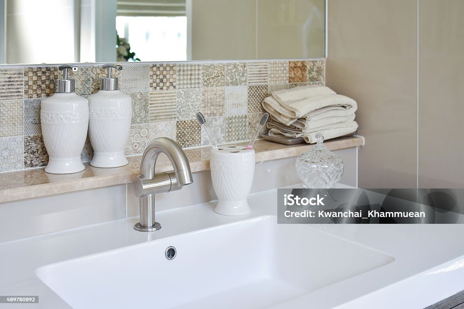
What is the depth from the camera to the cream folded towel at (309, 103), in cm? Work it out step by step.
Opposite edges: (263, 100), (357, 107)
Physical size across the view ~ 27.8 cm
Size in the image = sqrt((357 - 263)**2 + (107 - 100)**2) = 94 px
Focal length ~ 500 px
Distance from the camera = focal length * physical size / size in the image = 500 * 27.8 / 94 = 147.9 cm
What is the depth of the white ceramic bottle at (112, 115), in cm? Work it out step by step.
Opposite edges: (108, 63), (112, 168)
Physical size across the view ~ 24.1 cm
Size in the image = sqrt((112 - 108)**2 + (168 - 63)**2) = 105 px
Distance from the camera = focal length * physical size / size in the image = 500 * 24.1 / 105 = 114.8 cm
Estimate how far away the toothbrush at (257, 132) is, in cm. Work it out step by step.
Opposite edges: (267, 112), (248, 149)
Physical size across the view ~ 10.4 cm
Size in the image = sqrt((267 - 248)**2 + (149 - 112)**2) = 42 px
Distance from the camera = focal length * physical size / size in the image = 500 * 10.4 / 42 = 123.8 cm
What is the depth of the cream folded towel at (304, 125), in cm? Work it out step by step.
Opposite edges: (268, 120), (354, 120)
Physical size across the view ~ 25.2 cm
Size in the image = 354 - 268 = 86 px
Distance from the camera = focal length * physical size / size in the image = 500 * 25.2 / 86 = 146.5 cm
